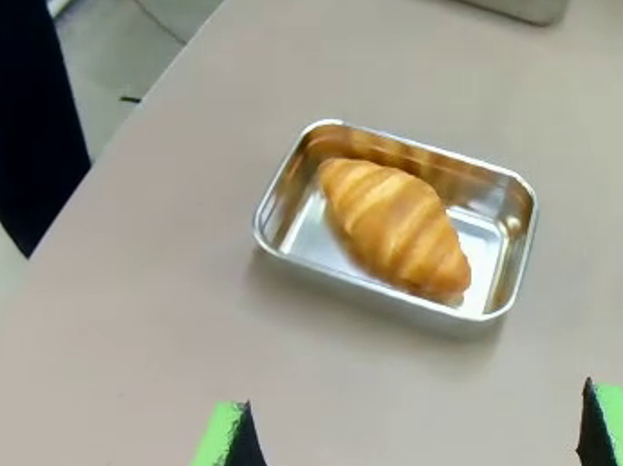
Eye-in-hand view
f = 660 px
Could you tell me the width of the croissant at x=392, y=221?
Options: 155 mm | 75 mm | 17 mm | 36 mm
75 mm
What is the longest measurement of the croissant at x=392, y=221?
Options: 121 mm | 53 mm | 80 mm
121 mm
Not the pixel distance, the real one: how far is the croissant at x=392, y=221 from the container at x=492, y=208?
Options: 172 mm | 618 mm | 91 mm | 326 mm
91 mm
